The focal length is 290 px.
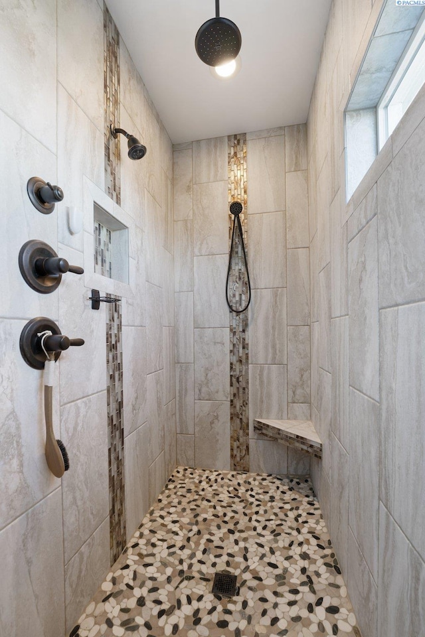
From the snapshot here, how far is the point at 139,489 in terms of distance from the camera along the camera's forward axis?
164 centimetres

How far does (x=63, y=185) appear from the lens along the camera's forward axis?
1060 mm

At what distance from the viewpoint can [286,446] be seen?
2.20 metres

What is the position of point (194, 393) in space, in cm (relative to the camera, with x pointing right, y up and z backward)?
(-14, -60, -234)

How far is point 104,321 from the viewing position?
4.33 feet

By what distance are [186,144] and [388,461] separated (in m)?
2.51

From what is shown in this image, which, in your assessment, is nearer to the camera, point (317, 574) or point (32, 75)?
point (32, 75)

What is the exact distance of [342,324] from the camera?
1285 millimetres

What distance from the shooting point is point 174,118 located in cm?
212

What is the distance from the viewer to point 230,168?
2.31m

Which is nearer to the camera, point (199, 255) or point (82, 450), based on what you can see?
point (82, 450)

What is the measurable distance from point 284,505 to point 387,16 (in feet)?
7.32

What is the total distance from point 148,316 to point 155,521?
3.89ft

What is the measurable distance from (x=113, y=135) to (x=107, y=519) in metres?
1.77

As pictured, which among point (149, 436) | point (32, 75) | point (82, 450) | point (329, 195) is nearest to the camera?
point (32, 75)

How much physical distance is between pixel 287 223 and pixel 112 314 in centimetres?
150

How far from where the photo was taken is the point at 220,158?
7.67ft

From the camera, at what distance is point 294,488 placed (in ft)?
6.57

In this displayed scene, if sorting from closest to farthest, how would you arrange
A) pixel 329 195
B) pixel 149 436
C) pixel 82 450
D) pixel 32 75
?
pixel 32 75 < pixel 82 450 < pixel 329 195 < pixel 149 436

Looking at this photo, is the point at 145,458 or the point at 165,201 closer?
the point at 145,458

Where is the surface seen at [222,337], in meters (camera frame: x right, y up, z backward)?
(0.08, -0.15, -2.31)

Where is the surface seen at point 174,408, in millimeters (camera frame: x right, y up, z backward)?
(-300, -719, -2350)
